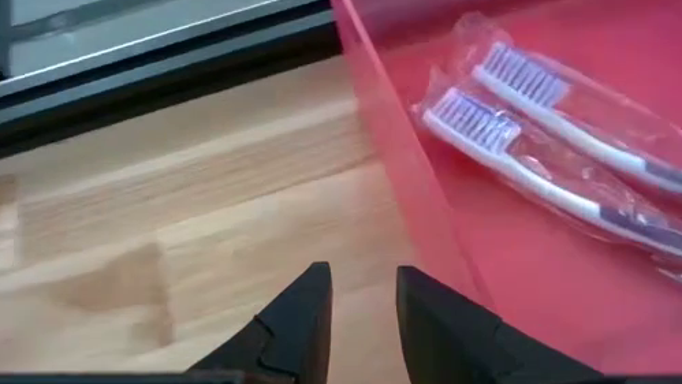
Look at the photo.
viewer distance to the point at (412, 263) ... 152 mm
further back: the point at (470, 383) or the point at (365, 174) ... The point at (365, 174)
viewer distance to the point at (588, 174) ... 152 mm
